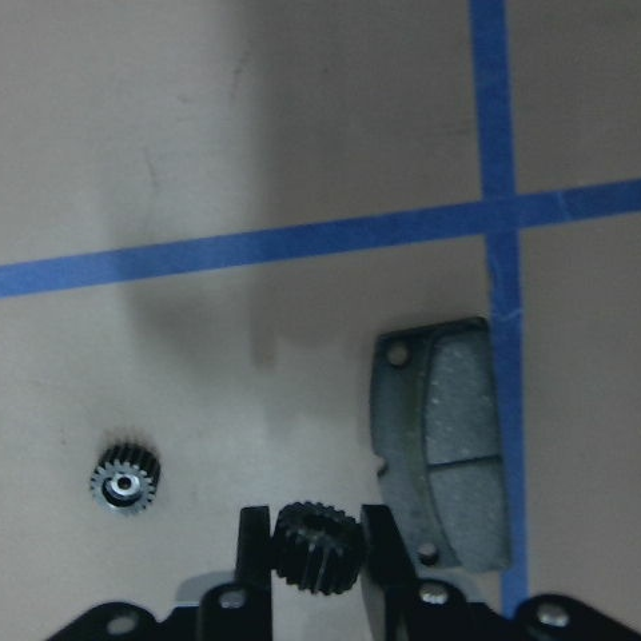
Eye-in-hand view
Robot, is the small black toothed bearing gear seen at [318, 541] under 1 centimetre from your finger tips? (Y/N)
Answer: N
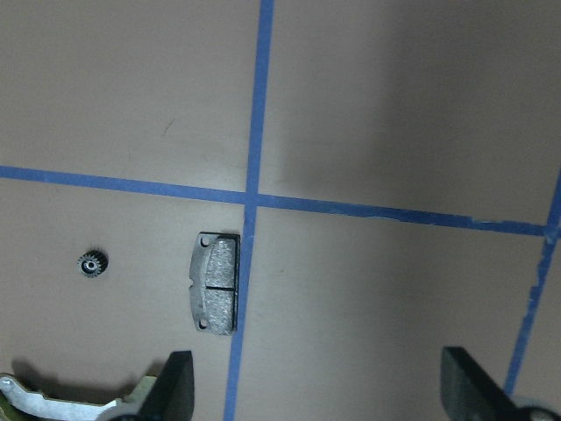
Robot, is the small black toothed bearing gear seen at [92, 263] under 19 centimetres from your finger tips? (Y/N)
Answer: N
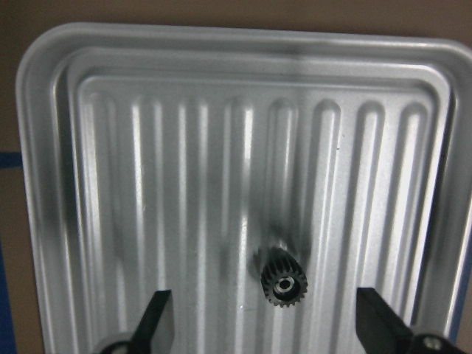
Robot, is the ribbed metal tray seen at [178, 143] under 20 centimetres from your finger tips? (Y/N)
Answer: Y
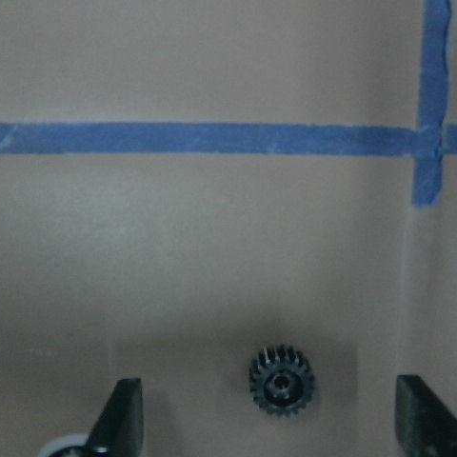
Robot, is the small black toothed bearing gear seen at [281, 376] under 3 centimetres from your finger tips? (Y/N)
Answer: Y
